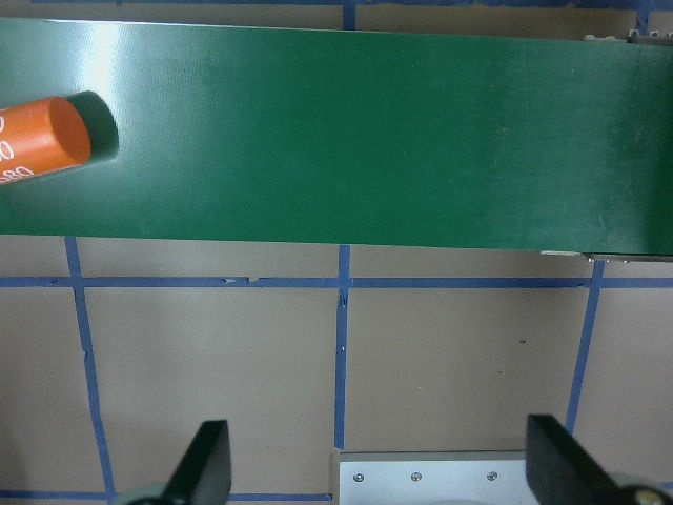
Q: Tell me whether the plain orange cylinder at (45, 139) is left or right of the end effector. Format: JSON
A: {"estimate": "left"}
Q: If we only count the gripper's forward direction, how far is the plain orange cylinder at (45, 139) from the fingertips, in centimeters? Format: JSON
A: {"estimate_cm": 16.5}
